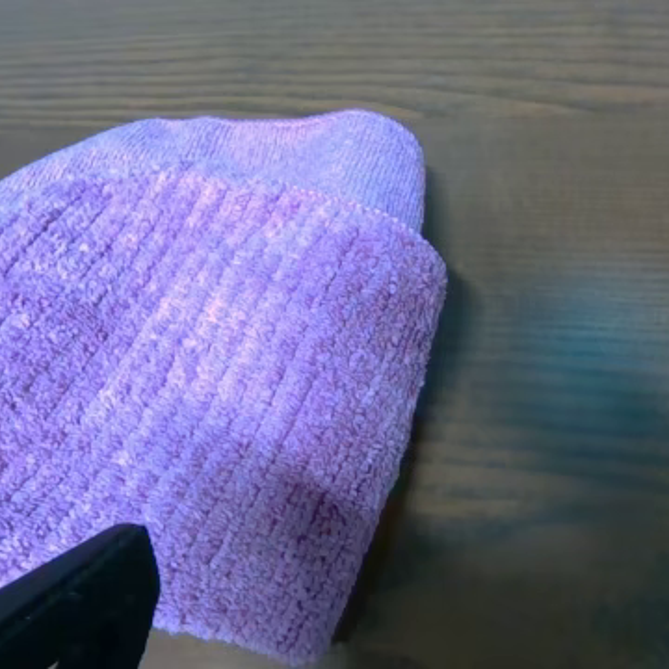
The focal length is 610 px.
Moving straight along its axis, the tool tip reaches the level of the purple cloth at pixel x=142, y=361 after 0.068 m.
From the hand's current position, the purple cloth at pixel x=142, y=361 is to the left.
